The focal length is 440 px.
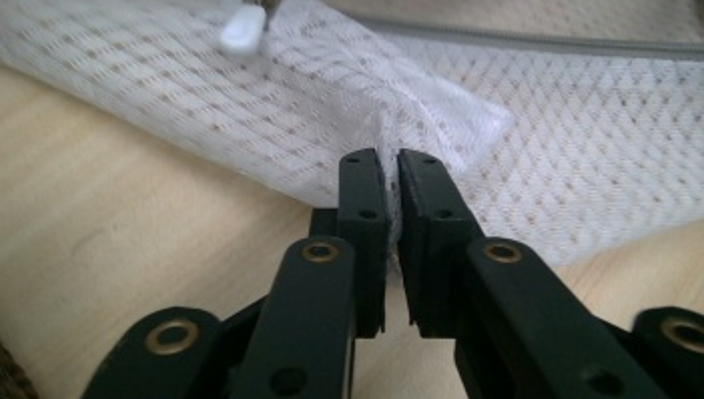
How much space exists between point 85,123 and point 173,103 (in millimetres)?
33

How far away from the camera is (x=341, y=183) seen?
3.53 inches

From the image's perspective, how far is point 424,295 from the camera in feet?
0.263

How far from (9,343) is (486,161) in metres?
0.126

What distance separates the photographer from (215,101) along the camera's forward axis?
106 mm

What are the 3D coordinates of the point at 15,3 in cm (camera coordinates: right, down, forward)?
(-8.3, -4.9, 10.7)

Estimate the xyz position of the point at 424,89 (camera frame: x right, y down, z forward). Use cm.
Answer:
(2.1, -3.2, 12.3)

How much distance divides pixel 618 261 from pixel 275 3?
0.121 m

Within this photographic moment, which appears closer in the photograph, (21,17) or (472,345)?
(472,345)

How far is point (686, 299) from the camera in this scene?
127 millimetres

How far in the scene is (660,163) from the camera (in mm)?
139

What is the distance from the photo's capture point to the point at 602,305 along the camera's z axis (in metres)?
0.114

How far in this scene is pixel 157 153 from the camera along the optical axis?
0.112 metres

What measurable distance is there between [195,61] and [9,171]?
5.6cm

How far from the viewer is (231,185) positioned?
108 millimetres

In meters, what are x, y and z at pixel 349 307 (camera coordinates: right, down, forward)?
(0.000, 0.015, 0.060)

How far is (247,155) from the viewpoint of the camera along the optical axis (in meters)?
0.104

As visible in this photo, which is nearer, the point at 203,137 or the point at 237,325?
the point at 237,325

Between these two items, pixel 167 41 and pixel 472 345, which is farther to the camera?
pixel 167 41

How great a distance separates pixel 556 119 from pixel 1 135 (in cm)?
15.6

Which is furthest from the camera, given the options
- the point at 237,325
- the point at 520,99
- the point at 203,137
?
the point at 520,99

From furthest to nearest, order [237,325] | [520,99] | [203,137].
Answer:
[520,99]
[203,137]
[237,325]

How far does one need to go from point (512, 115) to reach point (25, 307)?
0.138m
